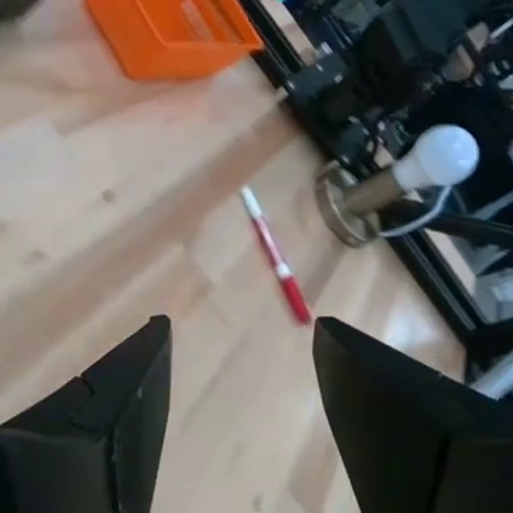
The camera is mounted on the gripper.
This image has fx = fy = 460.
> Let me know the depth of the orange basket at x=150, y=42. A rough figure will do.
36 cm.
> Relative to my fingertips, how far to the side is the orange basket? A rough figure will do.
Left 5 cm.
> tell me up or down in the wrist image to point at the orange basket
Up.
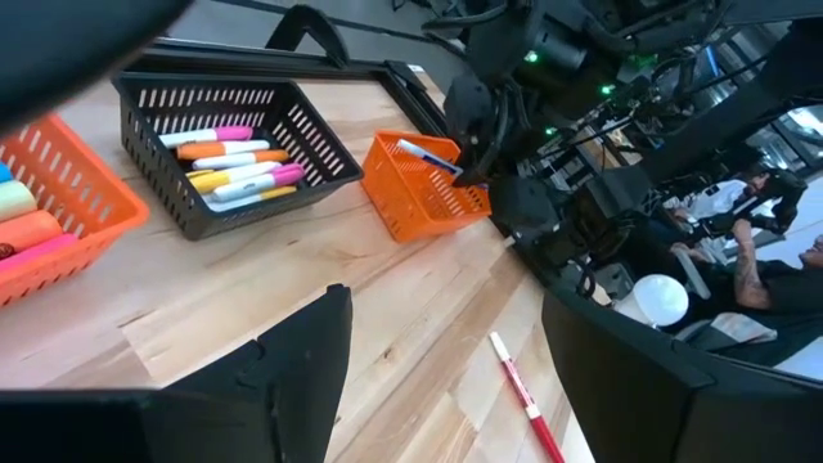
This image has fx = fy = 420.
> Let me know the depth of the orange basket at x=395, y=172. A rough figure will do.
40 cm.
> Relative to my fingertips, how far to the side is the orange basket at x=395, y=172? A rough figure will do.
Left 3 cm.
